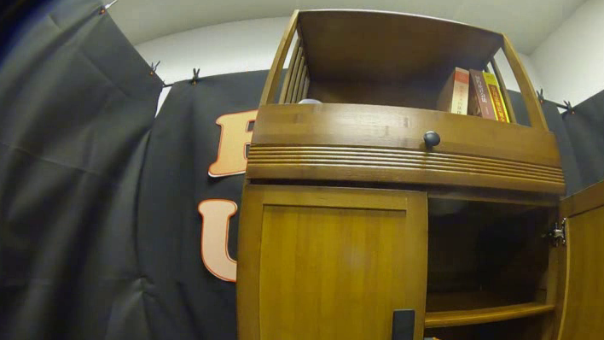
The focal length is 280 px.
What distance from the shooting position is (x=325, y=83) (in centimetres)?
96.8

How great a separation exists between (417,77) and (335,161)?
676mm

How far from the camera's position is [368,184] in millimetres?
409

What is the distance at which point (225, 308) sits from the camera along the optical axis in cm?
86.4

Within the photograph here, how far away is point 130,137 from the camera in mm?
984

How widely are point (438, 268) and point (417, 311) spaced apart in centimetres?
39.5

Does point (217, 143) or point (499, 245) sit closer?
point (499, 245)

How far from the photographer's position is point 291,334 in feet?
1.097

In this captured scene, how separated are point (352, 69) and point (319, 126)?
0.571m

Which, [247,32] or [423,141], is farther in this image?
[247,32]

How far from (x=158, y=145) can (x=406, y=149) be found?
103.8cm

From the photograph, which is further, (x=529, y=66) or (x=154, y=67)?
(x=529, y=66)

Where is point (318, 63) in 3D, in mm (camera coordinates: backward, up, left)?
(-900, 428, -40)

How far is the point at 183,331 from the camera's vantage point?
2.768ft

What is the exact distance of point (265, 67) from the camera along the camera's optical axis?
1.319 metres

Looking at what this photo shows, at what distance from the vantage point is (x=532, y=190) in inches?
13.72

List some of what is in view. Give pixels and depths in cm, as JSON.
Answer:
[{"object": "round knob", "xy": [432, 138], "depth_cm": 38.9}, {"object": "shelf", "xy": [485, 311], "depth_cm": 32.3}, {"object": "shoe cabinet", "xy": [400, 157], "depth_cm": 40.8}]

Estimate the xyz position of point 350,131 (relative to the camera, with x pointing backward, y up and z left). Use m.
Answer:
(-0.439, 0.072, -0.076)
